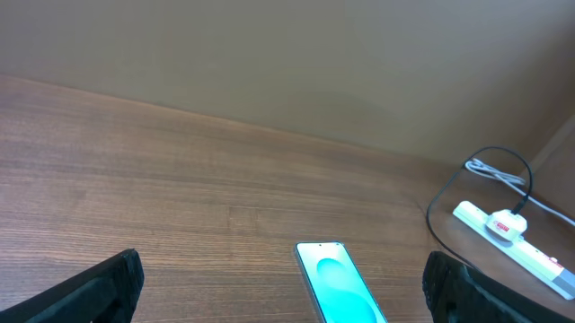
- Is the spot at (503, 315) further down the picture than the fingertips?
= yes
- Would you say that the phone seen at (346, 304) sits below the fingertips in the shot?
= yes
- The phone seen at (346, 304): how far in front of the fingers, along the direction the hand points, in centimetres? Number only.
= 13.5
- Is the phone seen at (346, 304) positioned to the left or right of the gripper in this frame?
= right
